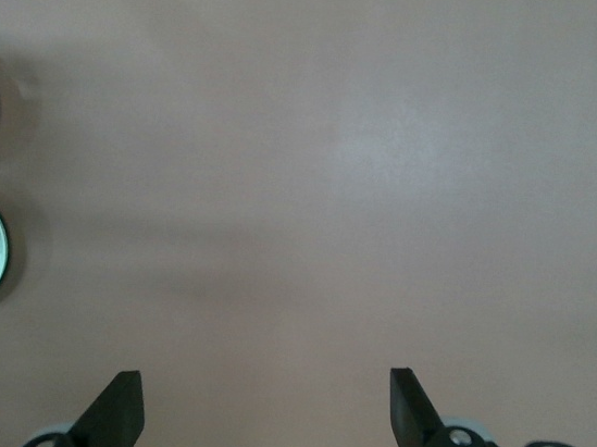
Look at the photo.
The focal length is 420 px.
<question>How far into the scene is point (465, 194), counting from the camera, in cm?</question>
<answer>60.9 centimeters</answer>
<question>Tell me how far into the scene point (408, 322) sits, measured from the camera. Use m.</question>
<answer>0.630 meters</answer>
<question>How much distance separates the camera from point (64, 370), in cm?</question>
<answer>64.3 centimeters</answer>
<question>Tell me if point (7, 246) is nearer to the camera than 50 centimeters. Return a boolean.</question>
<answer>False</answer>
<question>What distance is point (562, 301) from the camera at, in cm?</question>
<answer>62.4 centimeters</answer>
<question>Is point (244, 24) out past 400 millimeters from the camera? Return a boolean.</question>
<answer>True</answer>
